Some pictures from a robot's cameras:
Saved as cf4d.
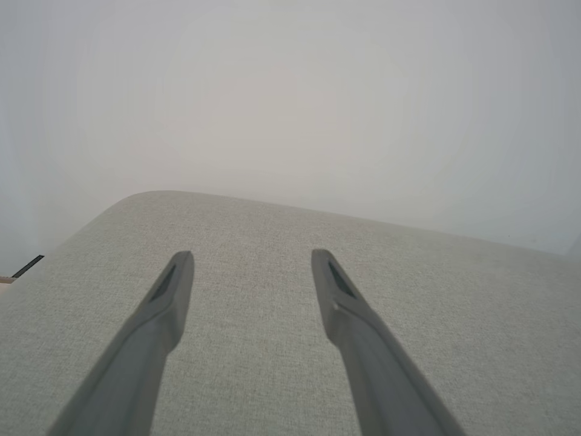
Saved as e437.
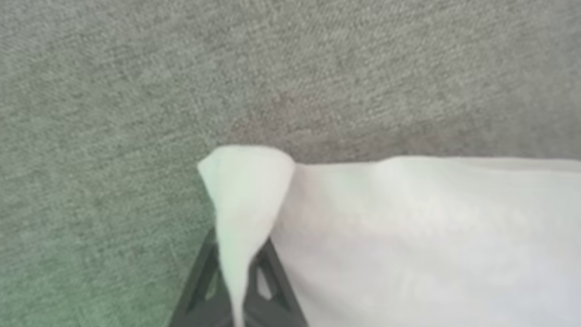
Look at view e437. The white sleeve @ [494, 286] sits 104 mm from the camera.
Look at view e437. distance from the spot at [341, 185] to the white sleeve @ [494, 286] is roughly 39 mm
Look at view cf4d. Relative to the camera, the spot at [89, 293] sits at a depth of 267 mm.
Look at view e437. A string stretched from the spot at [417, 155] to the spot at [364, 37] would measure 30 mm.
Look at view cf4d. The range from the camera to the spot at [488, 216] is 706 mm.
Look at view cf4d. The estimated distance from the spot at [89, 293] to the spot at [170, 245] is 103 mm.
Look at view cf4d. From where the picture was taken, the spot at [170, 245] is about 349 mm away.
